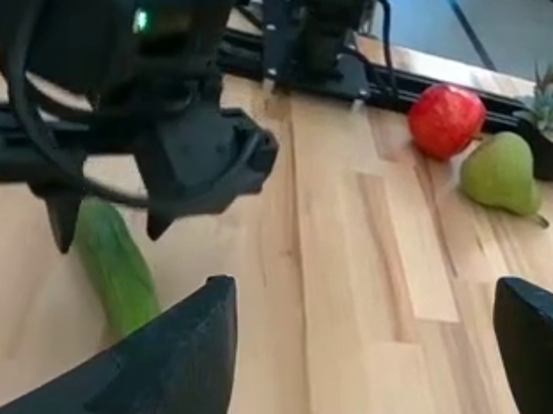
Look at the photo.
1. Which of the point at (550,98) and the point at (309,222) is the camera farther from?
The point at (550,98).
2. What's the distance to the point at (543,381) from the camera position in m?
0.086 meters.
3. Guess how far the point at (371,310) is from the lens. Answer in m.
0.452 meters.
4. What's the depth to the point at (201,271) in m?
0.438 meters.
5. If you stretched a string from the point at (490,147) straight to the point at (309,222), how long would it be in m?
0.211 meters.
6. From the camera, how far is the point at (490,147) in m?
0.570 meters.
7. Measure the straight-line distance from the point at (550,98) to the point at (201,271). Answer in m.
0.451 meters.
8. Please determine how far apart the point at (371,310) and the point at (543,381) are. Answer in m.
0.372 meters.
